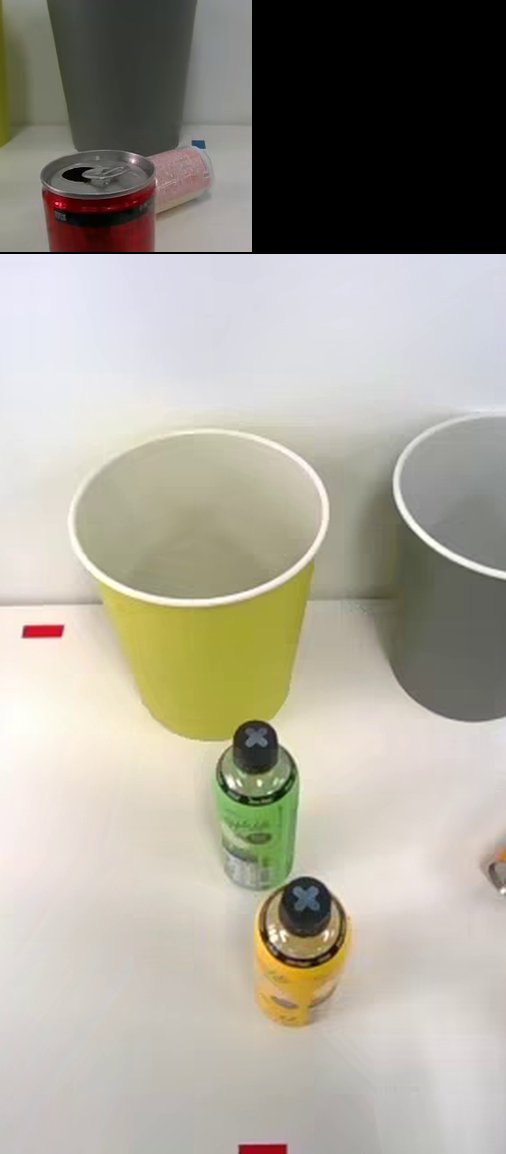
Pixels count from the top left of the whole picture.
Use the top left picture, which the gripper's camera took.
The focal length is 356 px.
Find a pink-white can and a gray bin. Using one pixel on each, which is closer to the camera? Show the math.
Pink-white can: at (180, 175), depth ≈ 31.5 cm
Gray bin: at (124, 52), depth ≈ 40.4 cm
Compare the depths: 31.5 < 40.4
Closer: pink-white can
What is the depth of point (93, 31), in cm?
39.6
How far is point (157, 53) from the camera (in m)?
0.41
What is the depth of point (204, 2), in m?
0.53
